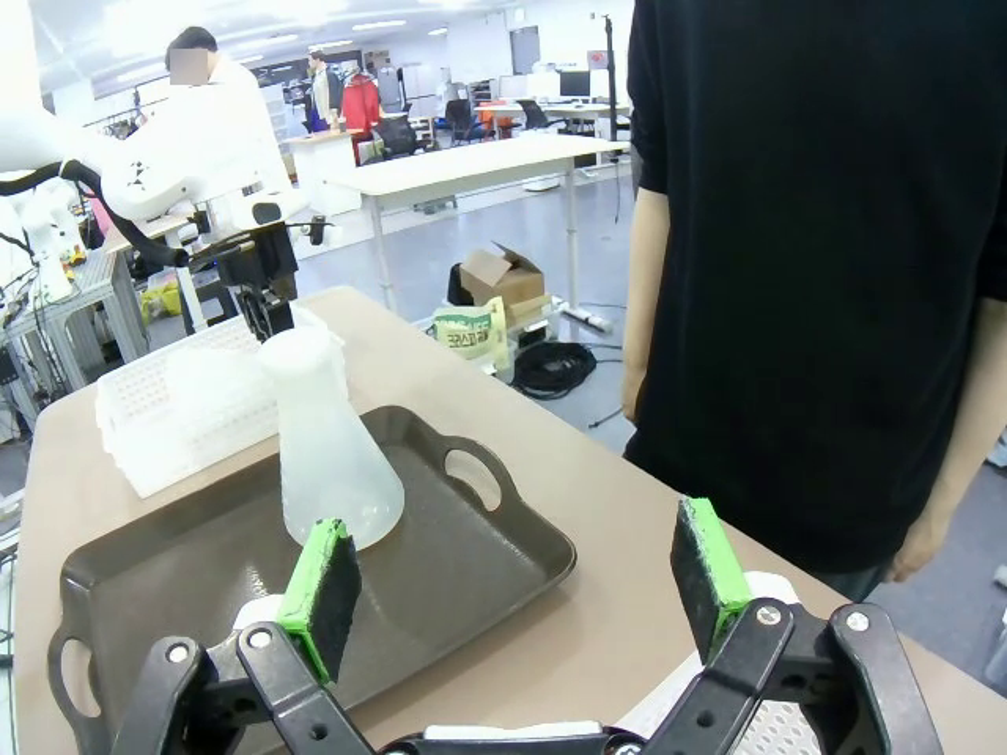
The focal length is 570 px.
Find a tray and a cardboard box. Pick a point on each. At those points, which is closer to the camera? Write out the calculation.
Tray: at (177, 573), depth ≈ 42.1 cm
Cardboard box: at (509, 276), depth ≈ 227.5 cm
Comparison: 42.1 < 227.5
Answer: tray
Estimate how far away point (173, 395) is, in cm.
56.2
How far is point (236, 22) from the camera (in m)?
4.667
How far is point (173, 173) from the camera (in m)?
0.471
